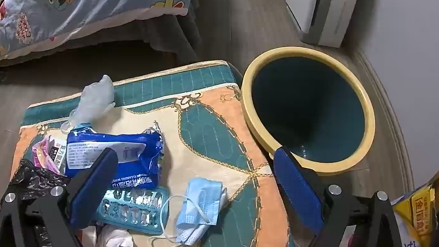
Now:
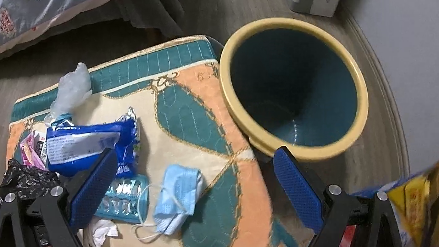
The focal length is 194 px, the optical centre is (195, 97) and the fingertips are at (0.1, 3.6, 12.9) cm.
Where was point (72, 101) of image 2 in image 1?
[94, 111]
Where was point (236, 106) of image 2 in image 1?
[256, 124]
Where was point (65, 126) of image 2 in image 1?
[88, 132]
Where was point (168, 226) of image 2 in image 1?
[189, 236]
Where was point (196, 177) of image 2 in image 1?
[220, 189]
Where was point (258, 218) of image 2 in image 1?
[276, 230]
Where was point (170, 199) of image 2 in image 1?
[194, 209]
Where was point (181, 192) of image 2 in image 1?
[205, 203]
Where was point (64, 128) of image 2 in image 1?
[88, 135]
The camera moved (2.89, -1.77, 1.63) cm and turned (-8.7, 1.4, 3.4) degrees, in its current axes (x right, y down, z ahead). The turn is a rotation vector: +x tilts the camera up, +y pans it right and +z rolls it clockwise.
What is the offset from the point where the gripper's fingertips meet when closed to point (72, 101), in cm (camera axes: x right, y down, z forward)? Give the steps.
Match in image 1: (94, 111)
Lens distortion: too large to triangulate
Depth ≈ 28.2 cm
Right of the camera ≈ -21.0 cm
Down from the camera ≈ 0.7 cm
From the fingertips = (right, down, depth) - fingertips = (-21.0, 0.7, 28.2) - (0.1, 3.6, 12.9) = (-21.1, -2.9, 15.3) cm
Is that point where the fingertips would close? no
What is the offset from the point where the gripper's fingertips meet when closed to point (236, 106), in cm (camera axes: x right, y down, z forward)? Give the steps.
Match in image 1: (256, 124)
Lens distortion: too large to triangulate
Depth ≈ 24.3 cm
Right of the camera = (x - centre x) × depth / focal length = (236 - 195) × 24.3 / 194 = 5.1 cm
Down from the camera = (y - centre y) × depth / focal length = (106 - 97) × 24.3 / 194 = 1.1 cm
From the fingertips = (right, down, depth) - fingertips = (5.1, 1.1, 24.3) - (0.1, 3.6, 12.9) = (5.0, -2.5, 11.4) cm
Is that point where the fingertips would close? no
